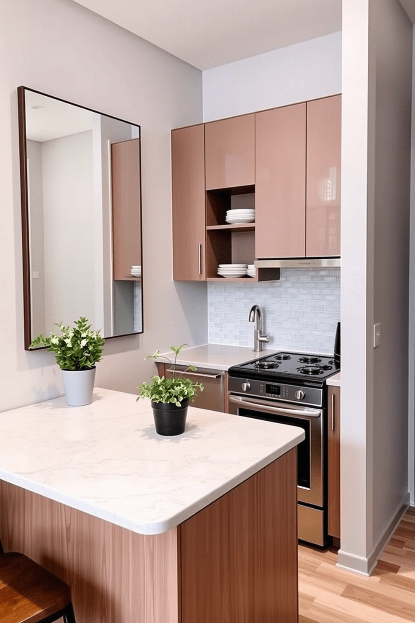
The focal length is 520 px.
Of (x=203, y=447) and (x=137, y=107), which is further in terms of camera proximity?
(x=137, y=107)

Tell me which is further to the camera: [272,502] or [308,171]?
[308,171]

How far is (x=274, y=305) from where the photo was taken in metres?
3.46

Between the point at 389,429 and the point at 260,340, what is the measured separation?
1012 mm

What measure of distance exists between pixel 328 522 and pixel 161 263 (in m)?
1.80

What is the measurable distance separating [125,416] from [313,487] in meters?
1.14

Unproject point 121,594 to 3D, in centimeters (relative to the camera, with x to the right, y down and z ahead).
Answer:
(-26, 86, 156)

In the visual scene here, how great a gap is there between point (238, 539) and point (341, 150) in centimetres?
174

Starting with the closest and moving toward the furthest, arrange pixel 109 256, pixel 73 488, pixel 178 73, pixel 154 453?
pixel 73 488 < pixel 154 453 < pixel 109 256 < pixel 178 73

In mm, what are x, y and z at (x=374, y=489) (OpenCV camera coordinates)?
(834, 888, 2576)

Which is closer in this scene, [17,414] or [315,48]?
[17,414]

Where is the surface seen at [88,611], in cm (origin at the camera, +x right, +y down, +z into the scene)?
(-39, 99, 170)

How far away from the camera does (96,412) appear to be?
87.8 inches

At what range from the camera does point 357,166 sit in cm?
234

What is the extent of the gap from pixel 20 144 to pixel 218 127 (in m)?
1.29

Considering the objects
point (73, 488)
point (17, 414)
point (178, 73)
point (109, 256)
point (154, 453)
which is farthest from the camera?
point (178, 73)

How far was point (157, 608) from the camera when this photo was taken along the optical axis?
1.43m

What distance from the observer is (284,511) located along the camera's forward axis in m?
1.82

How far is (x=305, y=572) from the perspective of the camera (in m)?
2.52

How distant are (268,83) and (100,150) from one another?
1.28m

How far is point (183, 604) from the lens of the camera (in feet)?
4.53

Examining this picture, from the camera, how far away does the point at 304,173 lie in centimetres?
286

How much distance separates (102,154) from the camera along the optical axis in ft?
9.09
